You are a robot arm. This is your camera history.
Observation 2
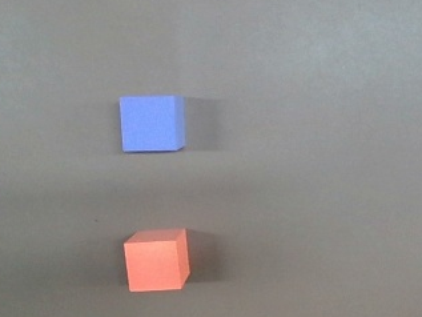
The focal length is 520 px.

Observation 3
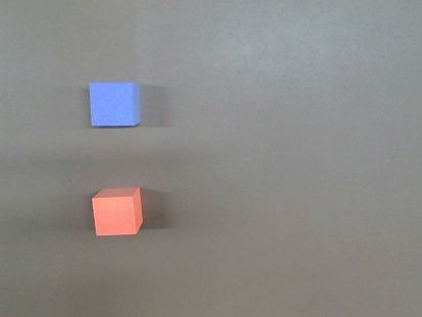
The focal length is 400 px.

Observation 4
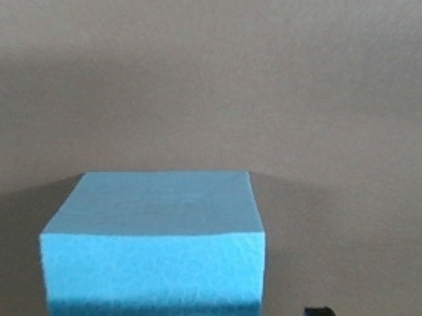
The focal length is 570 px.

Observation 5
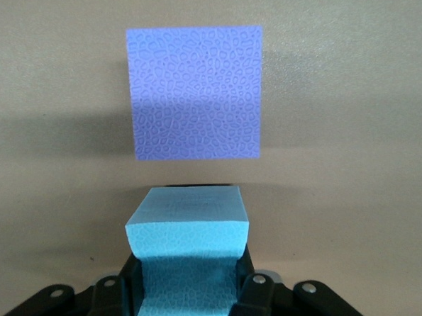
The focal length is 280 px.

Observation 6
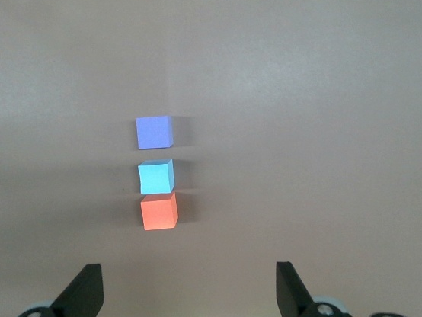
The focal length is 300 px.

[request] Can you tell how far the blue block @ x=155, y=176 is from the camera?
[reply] Approximately 585mm.
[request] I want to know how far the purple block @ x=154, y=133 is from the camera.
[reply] Approximately 572mm.
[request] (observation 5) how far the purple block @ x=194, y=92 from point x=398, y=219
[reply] Approximately 180mm.
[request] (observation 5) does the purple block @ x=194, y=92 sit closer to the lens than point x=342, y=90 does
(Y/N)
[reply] Y.
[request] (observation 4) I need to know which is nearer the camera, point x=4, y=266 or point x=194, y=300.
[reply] Point x=194, y=300.
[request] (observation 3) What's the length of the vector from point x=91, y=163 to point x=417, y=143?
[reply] Approximately 529mm.
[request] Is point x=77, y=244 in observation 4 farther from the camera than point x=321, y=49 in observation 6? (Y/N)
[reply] N.
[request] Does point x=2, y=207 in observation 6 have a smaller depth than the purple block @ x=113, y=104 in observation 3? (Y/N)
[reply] N.
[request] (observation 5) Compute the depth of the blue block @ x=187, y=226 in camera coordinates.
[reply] Approximately 136mm.
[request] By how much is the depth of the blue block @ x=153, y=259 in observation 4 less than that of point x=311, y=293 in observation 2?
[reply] 511mm.
